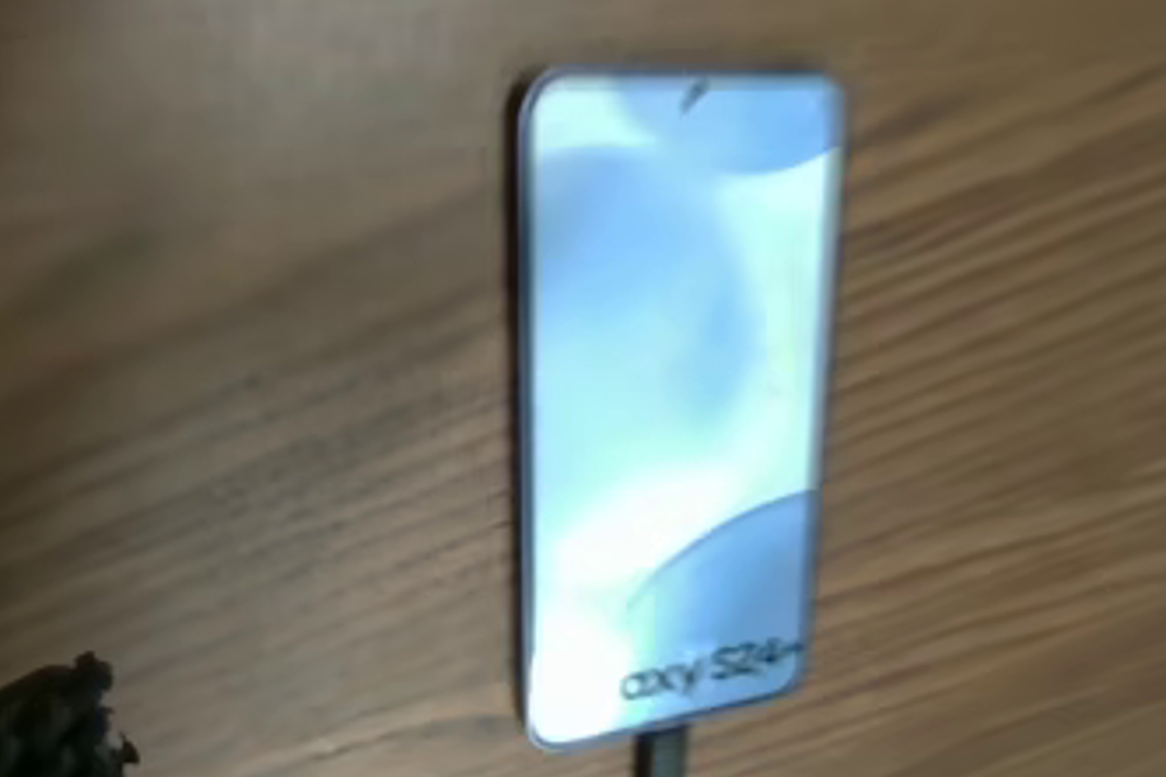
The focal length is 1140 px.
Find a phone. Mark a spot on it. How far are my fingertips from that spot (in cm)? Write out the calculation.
Where the fingertips would meet: pixel (646, 733), depth ≈ 9.5 cm
Phone: pixel (674, 159), depth ≈ 24.3 cm
Forward = object depth − fingertip depth = 24.3 − 9.5 = 14.8 cm
Right of the fingertips ≈ 0.4 cm
Down from the fingertips ≈ -7.0 cm
Distance = √(forward² + right² + down²) = √(14.8² + 0.4² + (-7.0)²) = 16.4 cm
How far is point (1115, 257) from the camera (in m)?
0.312
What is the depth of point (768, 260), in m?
0.259
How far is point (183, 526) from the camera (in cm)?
23.0
